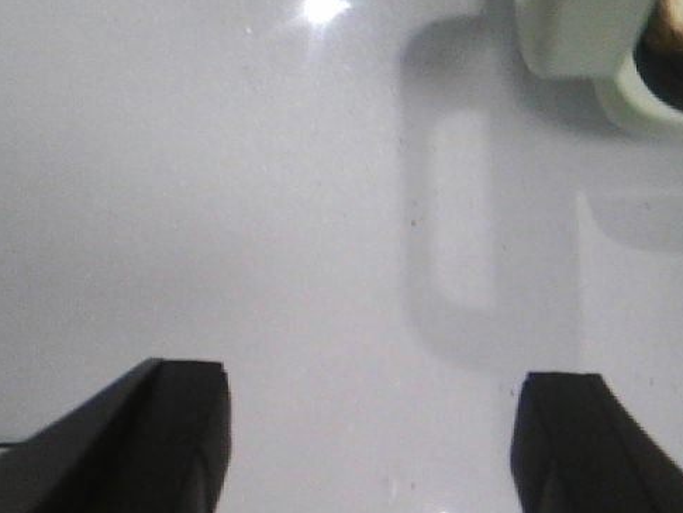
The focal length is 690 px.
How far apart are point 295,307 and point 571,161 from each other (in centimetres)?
15.1

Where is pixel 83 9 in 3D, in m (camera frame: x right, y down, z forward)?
(-0.128, -0.123, 0.355)

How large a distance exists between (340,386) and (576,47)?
0.18 metres

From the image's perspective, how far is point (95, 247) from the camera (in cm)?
33.4

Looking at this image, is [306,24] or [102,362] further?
[306,24]

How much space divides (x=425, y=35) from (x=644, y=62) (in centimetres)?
11.1

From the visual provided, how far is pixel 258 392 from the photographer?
0.32m

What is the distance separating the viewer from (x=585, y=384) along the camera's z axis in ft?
0.35

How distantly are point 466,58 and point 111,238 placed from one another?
0.19m

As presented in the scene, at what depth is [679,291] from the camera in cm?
31.6

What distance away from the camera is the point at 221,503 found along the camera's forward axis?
31.3 centimetres

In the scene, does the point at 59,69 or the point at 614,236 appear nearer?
the point at 614,236

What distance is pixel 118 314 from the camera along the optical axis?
1.078ft

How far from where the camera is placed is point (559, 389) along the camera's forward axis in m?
0.11

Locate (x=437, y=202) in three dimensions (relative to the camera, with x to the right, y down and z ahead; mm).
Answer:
(46, -26, 331)

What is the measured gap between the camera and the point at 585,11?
20.8cm

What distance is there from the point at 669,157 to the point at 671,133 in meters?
0.06

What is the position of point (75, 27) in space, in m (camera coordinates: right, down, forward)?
(-0.132, -0.114, 0.353)

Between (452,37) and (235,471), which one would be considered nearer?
(235,471)

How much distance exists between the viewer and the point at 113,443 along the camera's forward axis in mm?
91

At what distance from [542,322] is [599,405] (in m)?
0.22
